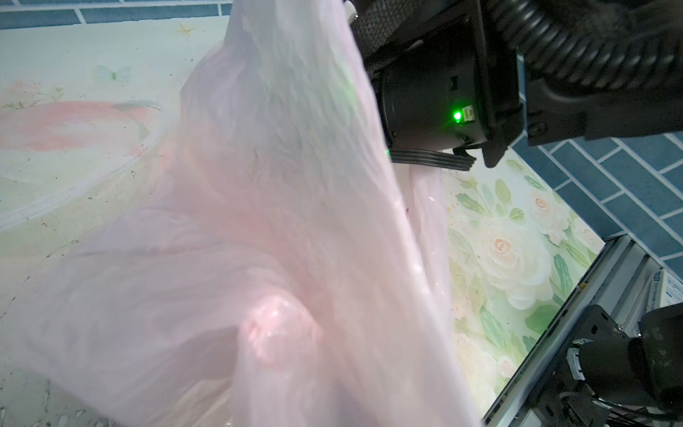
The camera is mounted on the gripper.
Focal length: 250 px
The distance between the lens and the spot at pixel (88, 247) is 0.229 metres.
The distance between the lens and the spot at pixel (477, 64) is 0.101 metres.
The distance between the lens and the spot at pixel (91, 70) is 0.340 metres.
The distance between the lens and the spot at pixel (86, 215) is 0.249 metres.
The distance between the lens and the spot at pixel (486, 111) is 0.110 metres.
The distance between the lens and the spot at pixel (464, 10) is 0.091 metres.
